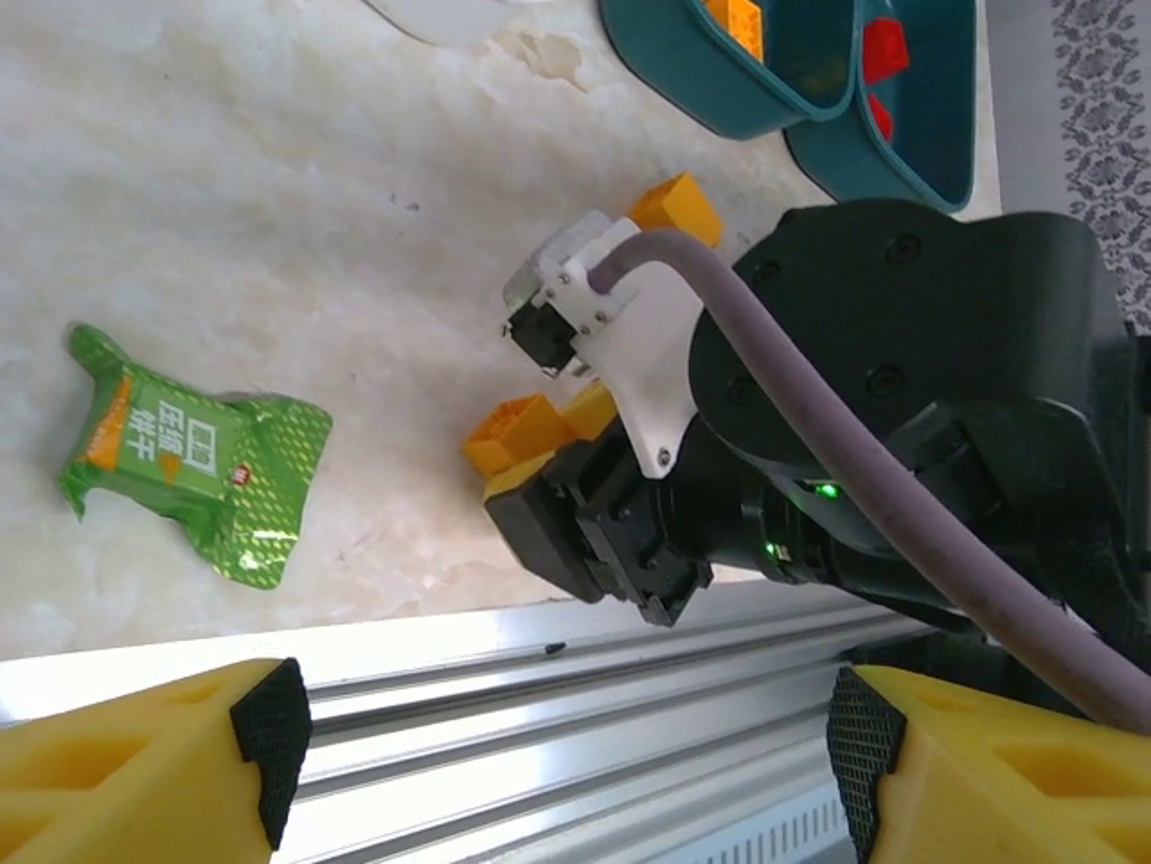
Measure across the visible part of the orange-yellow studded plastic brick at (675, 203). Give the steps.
Real span ≈ 4.2 cm
Edge pixels: (643, 196), (718, 214)
Span in pixels = √((718 - 643)² + (214 - 196)²) = 77 px
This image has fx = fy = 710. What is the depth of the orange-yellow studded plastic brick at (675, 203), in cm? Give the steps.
Depth = focal length · real span / span in pixels = 710 · 4.2 / 77 = 38.7 cm
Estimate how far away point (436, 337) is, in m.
0.308
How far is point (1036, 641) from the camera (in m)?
0.074
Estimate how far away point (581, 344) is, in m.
0.209
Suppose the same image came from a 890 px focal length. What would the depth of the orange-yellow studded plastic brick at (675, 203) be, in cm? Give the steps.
Depth = focal length · real span / span in pixels = 890 · 4.2 / 77 = 48.5 cm
